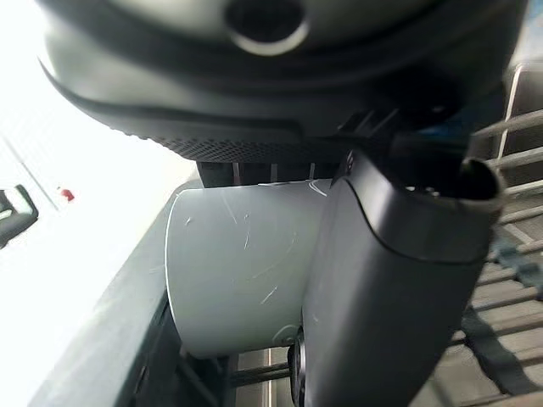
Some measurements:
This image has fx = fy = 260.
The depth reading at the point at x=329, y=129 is 2.2 inches.
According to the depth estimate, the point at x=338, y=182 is 2.6 inches from the camera.
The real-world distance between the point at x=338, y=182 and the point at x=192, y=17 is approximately 1.7 inches.
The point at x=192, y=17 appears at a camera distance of 1.6 inches.
